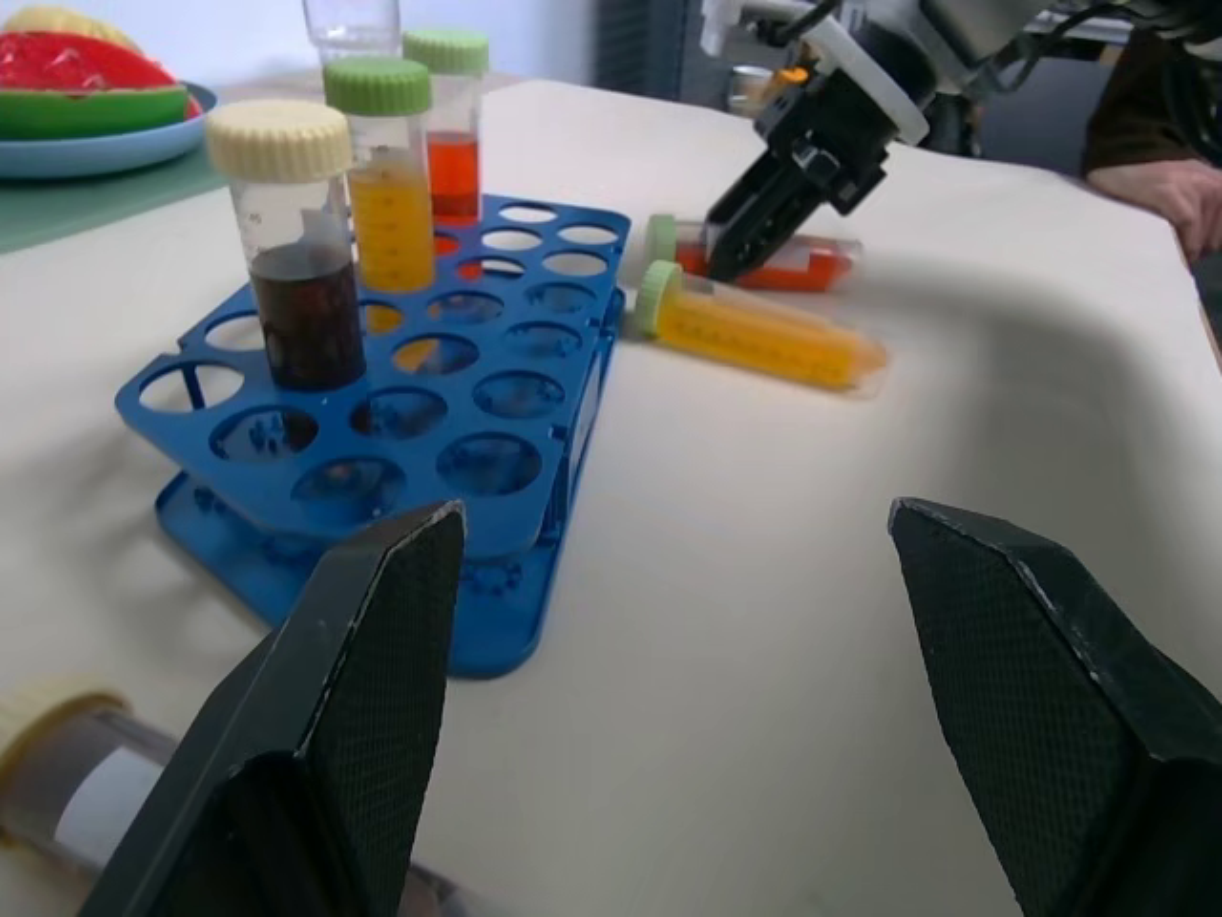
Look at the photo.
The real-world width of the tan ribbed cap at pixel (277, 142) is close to 3.5 centimetres.
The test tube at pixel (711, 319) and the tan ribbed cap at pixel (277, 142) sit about 20.3 centimetres from each other.
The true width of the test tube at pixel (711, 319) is 3.1 centimetres.
